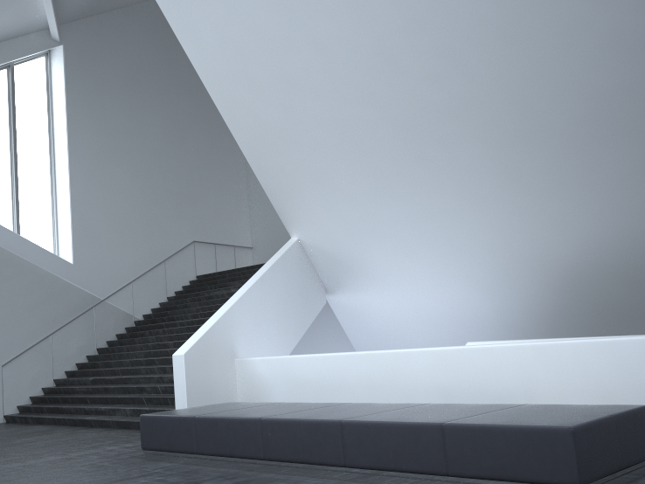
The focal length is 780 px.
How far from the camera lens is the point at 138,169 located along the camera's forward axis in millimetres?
22333

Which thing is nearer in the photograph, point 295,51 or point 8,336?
point 295,51

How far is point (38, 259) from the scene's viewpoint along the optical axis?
60.9 feet

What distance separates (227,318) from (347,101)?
4510 mm

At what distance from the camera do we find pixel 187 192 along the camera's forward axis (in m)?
24.3

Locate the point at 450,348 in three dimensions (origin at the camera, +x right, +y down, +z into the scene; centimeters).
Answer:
(180, 150, 1105)

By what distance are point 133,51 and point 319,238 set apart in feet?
31.0

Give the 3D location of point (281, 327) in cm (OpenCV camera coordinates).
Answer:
(-88, 183, 1663)

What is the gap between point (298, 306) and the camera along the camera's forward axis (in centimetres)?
1770

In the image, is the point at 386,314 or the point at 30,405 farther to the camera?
the point at 386,314

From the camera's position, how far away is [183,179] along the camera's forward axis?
79.3 feet

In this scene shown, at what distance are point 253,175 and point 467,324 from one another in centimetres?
1240

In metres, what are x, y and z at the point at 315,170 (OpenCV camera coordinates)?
(-0.13, -1.40, 15.28)

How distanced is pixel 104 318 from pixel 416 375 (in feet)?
37.5

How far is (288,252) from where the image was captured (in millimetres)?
17529

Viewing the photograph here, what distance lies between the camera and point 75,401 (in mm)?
16343

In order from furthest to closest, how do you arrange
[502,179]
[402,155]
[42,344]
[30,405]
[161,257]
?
1. [161,257]
2. [42,344]
3. [30,405]
4. [402,155]
5. [502,179]

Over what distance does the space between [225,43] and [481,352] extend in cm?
688

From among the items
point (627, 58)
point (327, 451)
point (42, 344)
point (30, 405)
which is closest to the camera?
point (327, 451)

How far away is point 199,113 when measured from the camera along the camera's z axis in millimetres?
25454

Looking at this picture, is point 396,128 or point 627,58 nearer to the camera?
point 627,58

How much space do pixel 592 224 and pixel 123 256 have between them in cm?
1332

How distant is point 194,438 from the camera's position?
349 inches
